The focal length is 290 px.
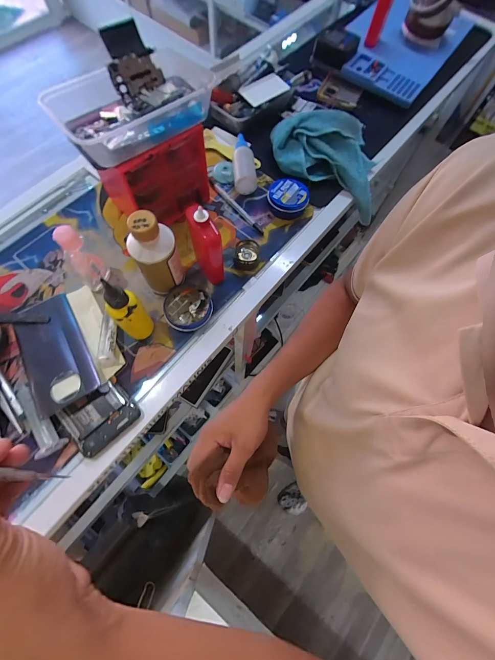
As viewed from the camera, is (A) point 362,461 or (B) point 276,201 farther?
(B) point 276,201

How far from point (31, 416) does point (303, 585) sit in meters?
1.309

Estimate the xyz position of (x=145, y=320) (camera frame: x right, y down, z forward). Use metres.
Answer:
(-0.126, -0.012, 0.362)

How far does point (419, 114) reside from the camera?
55.2 cm

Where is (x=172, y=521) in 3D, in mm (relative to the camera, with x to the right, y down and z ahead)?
(-223, 566, 869)

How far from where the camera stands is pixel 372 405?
24.3cm

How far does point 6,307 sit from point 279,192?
1.380 feet

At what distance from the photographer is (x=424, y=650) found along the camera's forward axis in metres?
0.200

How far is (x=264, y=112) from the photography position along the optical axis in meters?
0.511

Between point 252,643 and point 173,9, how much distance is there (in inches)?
87.80

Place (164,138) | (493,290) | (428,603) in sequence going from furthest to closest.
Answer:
(164,138), (428,603), (493,290)

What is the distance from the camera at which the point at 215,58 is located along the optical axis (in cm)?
152.8

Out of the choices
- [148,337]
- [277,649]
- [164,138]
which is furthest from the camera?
[148,337]

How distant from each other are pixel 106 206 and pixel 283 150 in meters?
0.298

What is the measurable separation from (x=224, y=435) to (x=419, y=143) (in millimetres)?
1099

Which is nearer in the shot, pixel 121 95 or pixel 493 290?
pixel 493 290

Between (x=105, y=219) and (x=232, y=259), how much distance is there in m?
0.207

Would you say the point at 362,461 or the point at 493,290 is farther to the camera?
the point at 362,461

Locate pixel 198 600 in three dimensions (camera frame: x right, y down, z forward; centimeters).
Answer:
(-8.8, 48.2, 52.3)

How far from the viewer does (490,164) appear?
20.2 centimetres

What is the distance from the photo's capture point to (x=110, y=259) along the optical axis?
427 millimetres

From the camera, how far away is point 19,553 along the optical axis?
0.570 ft

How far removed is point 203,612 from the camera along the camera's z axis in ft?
1.696
